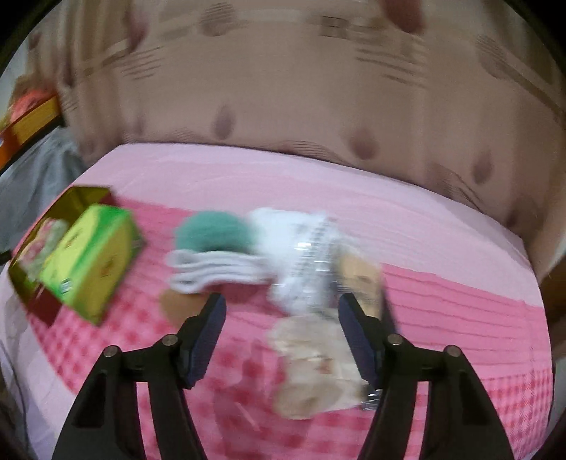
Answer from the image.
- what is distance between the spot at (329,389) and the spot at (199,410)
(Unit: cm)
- 10.9 cm
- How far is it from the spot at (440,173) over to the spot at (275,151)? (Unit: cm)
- 32.9 cm
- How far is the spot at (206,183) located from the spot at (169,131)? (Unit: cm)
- 24.7 cm
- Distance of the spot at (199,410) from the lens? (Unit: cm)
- 13.0 cm
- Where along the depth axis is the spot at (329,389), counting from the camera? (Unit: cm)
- 13.1 cm
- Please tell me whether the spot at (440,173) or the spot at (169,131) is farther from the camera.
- the spot at (169,131)
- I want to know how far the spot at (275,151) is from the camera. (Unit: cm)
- 40.6 cm
